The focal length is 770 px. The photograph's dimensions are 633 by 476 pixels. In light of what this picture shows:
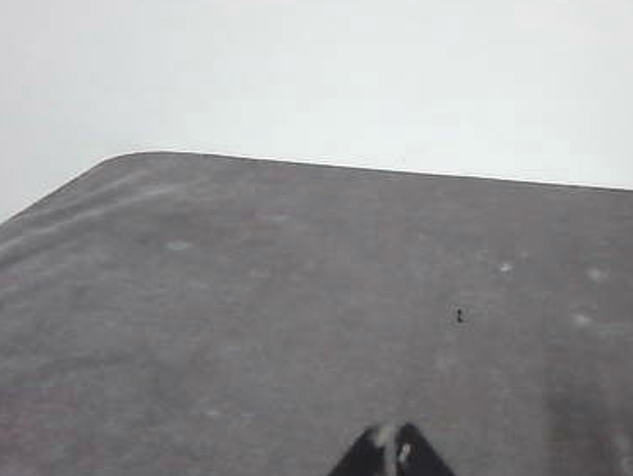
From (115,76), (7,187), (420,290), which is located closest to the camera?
(420,290)

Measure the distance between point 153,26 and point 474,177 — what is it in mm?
329

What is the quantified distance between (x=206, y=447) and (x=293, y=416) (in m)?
0.04

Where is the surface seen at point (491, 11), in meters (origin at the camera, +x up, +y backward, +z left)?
(0.198, -0.675, -0.153)

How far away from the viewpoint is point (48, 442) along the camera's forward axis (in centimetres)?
37.0

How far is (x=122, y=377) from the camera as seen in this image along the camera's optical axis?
0.42 meters

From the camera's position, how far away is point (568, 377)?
41.6 centimetres

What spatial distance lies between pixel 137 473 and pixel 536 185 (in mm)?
492

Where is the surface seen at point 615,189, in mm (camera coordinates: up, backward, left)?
(46, -709, -280)

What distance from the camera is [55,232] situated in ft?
1.99

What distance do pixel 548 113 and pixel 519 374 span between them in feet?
1.15

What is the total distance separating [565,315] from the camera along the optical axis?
0.48 meters

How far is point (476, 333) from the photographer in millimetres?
461

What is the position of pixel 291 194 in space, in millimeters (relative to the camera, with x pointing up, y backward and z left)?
(39, -693, 22)

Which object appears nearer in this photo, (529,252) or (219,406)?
(219,406)

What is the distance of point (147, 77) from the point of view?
75.9 centimetres

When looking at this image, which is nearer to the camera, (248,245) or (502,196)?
(248,245)

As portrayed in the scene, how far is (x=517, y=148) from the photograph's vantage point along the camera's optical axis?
2.337 ft

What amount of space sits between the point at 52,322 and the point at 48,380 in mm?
64

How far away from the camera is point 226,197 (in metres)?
0.68

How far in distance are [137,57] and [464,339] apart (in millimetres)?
454

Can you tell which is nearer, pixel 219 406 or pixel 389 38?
pixel 219 406

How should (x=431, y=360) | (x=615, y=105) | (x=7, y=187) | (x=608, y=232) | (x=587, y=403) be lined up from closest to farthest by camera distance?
(x=587, y=403) → (x=431, y=360) → (x=608, y=232) → (x=615, y=105) → (x=7, y=187)
